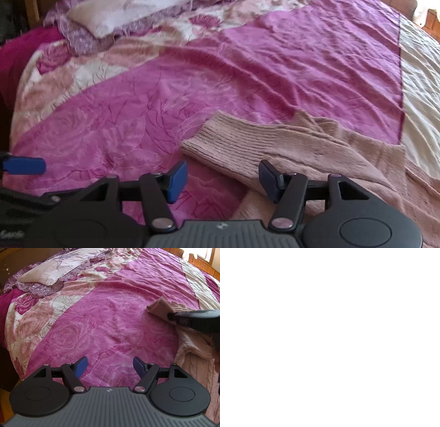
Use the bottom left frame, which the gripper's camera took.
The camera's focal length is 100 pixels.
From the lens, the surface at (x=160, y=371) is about 9 centimeters away.
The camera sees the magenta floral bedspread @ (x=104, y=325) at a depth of 23 centimeters.
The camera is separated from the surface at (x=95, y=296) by 30 centimeters.
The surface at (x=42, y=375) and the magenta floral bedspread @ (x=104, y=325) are 17 centimeters apart.
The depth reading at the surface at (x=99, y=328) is 22 centimeters.
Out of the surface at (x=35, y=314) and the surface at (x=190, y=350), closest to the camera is the surface at (x=190, y=350).
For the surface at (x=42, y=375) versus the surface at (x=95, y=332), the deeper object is the surface at (x=95, y=332).
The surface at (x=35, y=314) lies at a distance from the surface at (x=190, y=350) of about 41 centimeters.
